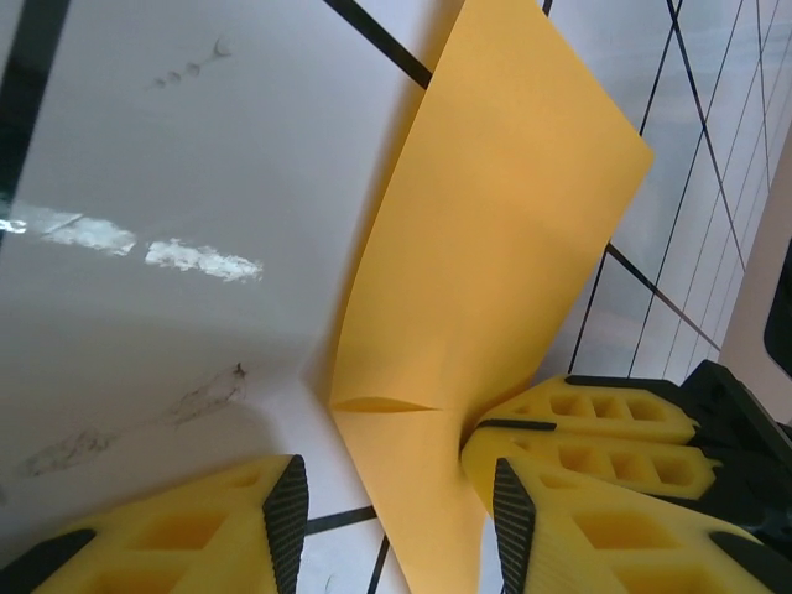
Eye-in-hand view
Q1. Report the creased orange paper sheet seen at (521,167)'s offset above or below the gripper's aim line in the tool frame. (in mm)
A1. up 46

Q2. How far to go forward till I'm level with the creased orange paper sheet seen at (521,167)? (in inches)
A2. 2.5

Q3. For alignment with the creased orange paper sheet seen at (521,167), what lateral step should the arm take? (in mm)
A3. right 32

